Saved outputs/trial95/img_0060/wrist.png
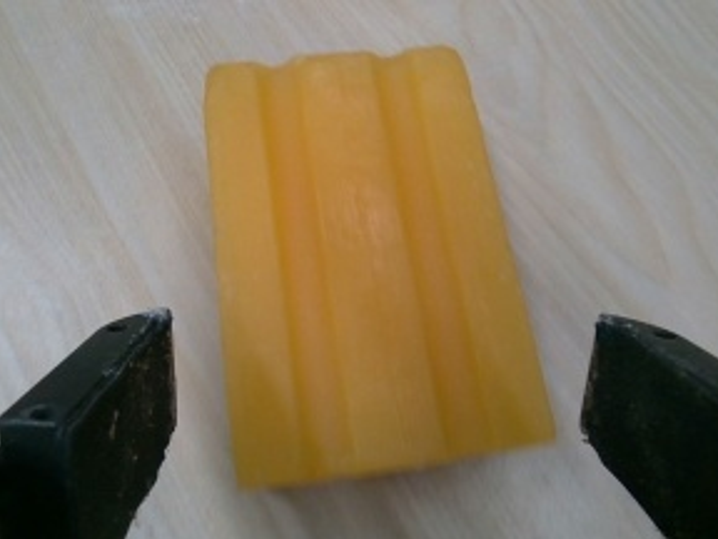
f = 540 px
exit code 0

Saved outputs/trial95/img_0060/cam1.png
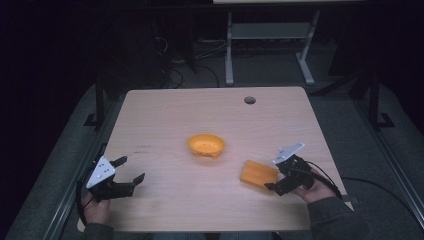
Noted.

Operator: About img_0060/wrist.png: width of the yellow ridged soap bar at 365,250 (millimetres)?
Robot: 70 millimetres
